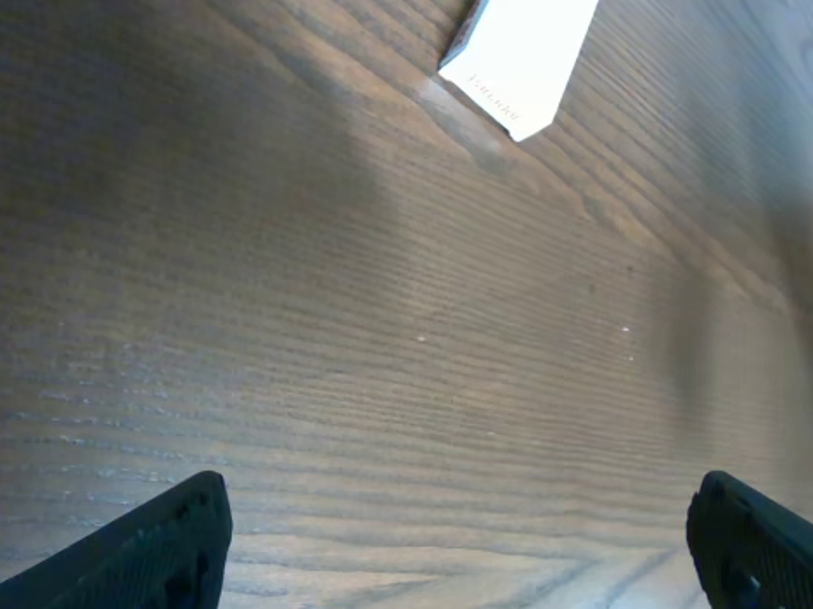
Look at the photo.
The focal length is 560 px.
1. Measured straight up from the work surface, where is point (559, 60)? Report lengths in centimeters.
2.7
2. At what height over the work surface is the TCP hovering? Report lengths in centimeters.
11.8
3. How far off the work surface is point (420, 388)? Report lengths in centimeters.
0.0
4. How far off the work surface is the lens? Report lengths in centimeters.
19.4
